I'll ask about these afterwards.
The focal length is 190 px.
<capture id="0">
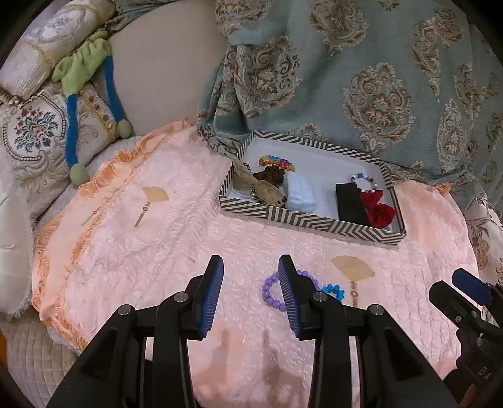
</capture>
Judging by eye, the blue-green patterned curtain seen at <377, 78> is 33 centimetres from the camera.
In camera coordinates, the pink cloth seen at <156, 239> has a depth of 28 centimetres.
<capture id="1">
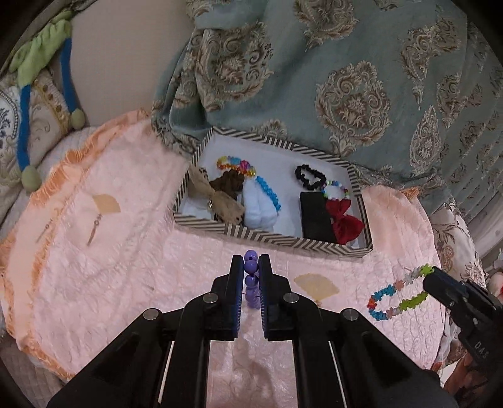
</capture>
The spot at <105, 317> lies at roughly 16 centimetres from the camera.
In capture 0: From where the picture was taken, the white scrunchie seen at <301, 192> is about 30 centimetres away.
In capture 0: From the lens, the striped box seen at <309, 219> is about 28 centimetres away.
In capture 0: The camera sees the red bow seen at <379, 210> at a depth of 30 centimetres.
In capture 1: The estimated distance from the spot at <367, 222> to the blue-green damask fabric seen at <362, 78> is 34 centimetres.
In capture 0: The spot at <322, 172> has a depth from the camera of 39 centimetres.
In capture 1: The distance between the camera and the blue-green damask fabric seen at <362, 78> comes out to 33 centimetres.
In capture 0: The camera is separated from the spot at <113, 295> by 20 centimetres.
